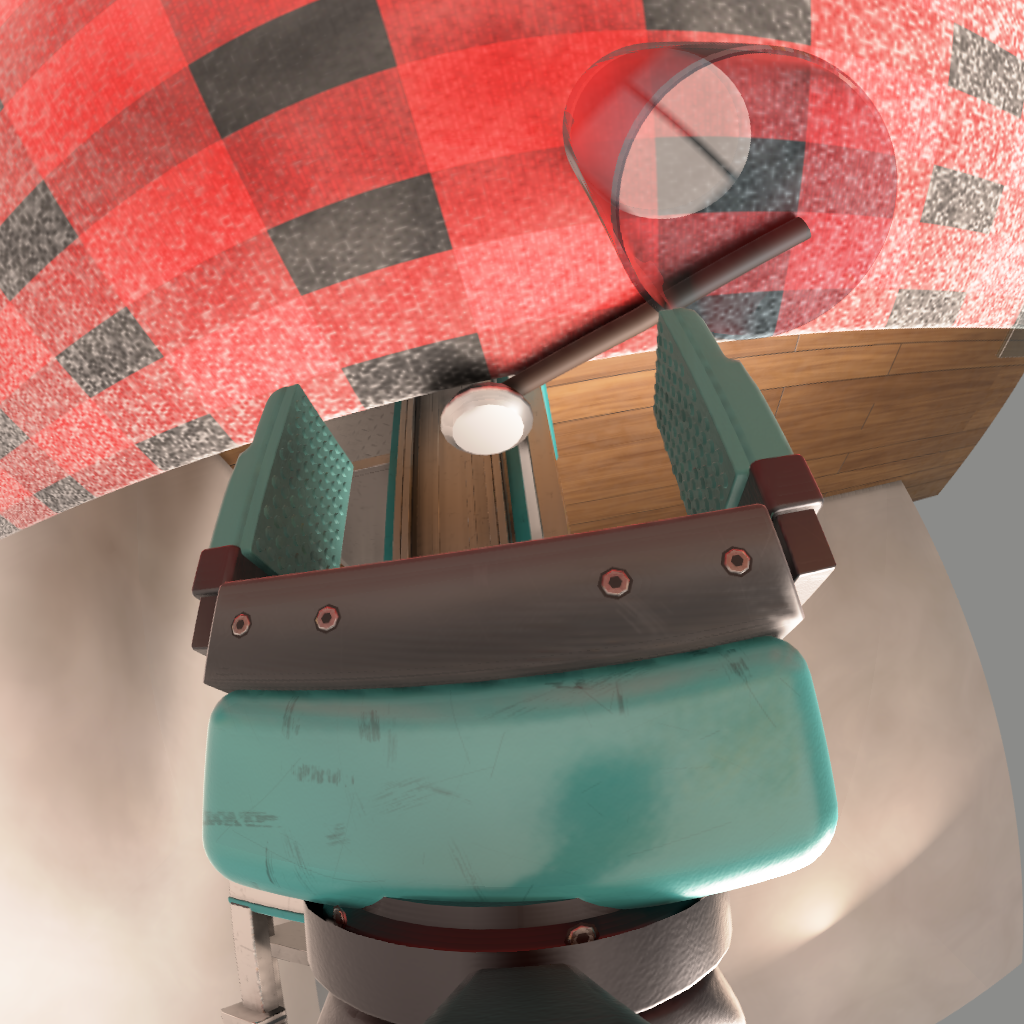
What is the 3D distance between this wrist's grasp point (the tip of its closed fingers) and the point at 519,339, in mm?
118

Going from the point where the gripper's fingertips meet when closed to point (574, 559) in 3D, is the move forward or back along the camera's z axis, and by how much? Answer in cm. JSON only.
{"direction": "back", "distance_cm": 6.0}

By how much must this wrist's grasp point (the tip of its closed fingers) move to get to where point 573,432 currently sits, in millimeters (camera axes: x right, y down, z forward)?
(184, -196, 1226)

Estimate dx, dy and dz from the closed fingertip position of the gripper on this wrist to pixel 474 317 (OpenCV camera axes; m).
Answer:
(-0.011, -0.062, 0.090)

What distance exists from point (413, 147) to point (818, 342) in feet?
4.461

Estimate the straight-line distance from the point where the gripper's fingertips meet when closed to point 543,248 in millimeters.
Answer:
107

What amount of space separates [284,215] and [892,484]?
2.494m

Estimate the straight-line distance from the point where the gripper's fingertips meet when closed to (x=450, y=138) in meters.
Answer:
0.113

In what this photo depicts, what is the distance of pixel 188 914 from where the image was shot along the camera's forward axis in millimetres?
630

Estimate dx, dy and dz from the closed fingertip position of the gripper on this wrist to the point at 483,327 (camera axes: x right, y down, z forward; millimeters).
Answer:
(-7, -58, 96)

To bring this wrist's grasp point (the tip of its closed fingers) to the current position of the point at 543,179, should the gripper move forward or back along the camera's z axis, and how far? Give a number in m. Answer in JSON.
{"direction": "forward", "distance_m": 0.034}

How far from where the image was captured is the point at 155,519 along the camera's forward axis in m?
0.948

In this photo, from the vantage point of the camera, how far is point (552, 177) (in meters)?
0.161

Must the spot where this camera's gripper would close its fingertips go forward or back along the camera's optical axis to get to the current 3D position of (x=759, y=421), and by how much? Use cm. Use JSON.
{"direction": "back", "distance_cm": 4.5}

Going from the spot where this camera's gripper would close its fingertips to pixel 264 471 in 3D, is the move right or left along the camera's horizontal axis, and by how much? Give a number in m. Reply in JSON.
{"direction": "left", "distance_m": 0.050}

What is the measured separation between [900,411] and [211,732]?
80.19 inches

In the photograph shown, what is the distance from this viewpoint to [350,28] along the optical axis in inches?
3.86

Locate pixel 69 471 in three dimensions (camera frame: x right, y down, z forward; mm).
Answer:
(-340, -31, 254)

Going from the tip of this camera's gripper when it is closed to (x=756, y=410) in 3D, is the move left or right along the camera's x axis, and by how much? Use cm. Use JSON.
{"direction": "right", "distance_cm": 5.5}

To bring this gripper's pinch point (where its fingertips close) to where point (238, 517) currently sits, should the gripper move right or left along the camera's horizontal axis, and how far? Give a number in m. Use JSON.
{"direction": "left", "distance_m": 0.052}
